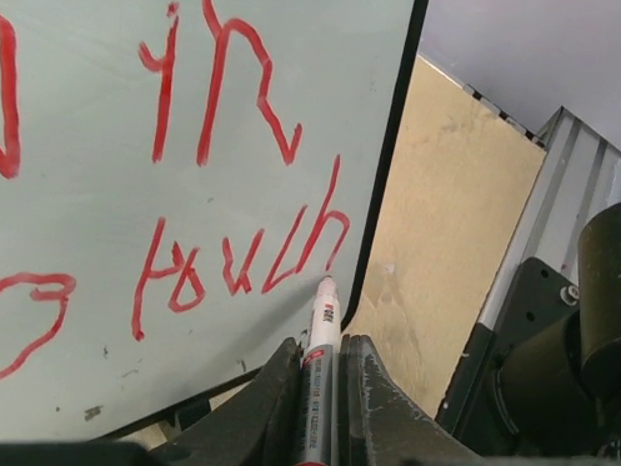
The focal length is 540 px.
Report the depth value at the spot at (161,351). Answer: approximately 18.8 cm
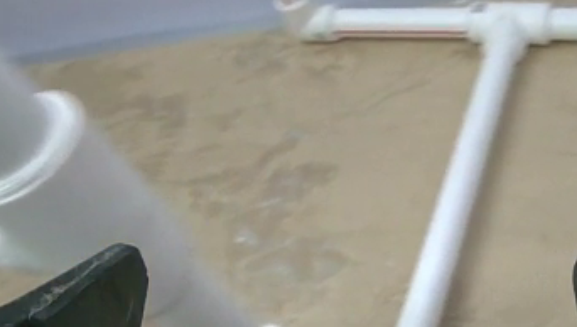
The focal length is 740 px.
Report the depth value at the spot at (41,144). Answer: approximately 16.9 cm
